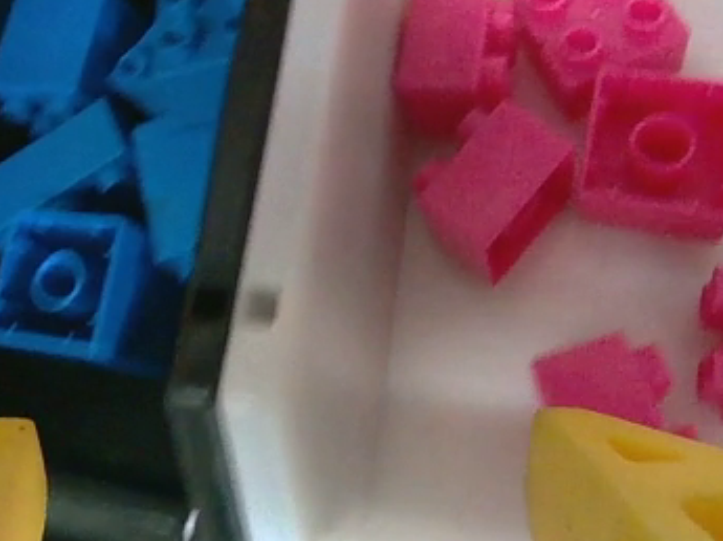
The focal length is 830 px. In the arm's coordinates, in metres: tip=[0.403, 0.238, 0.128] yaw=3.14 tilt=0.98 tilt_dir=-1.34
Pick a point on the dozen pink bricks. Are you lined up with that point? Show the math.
Dozen pink bricks: at (579, 103)
Spot straight below the gripper: (441, 518)
Error right in the picture ≈ 0.046 m
Error up in the picture ≈ 0.090 m
Picture right, in the arm's axes = (cos(yaw), sin(yaw)) = (cos(3.14), sin(3.14)) = (-1.000, 0.002)
Picture up, in the arm's axes = (-sin(yaw), cos(yaw)) = (-0.002, -1.000)
Move = error right × picture right + error up × picture up = 0.046 × (-1.000, 0.002) + 0.090 × (-0.002, -1.000) = (-0.046, -0.090) m
New position = tip + move = (0.403, 0.238) + (-0.046, -0.090) = (0.357, 0.148) m
Length of the move = √((-0.046)² + (-0.090)²) = 0.101 m
Lined up (within 0.02 m)? 0.101 ≥ 0.02, so no
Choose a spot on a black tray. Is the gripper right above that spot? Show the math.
Black tray: at (273, 61)
Spot straight below the gripper: (441, 518)
Error right in the picture ≈ -0.011 m
Error up in the picture ≈ 0.077 m
Picture right, in the arm's axes = (cos(yaw), sin(yaw)) = (cos(3.14), sin(3.14)) = (-1.000, 0.002)
Picture up, in the arm's axes = (-sin(yaw), cos(yaw)) = (-0.002, -1.000)
Move = error right × picture right + error up × picture up = -0.011 × (-1.000, 0.002) + 0.077 × (-0.002, -1.000) = (0.011, -0.077) m
New position = tip + move = (0.403, 0.238) + (0.011, -0.077) = (0.414, 0.161) m
Length of the move = √(0.011² + (-0.077)²) = 0.078 m
Lined up (within 0.02 m)? 0.078 ≥ 0.02, so no
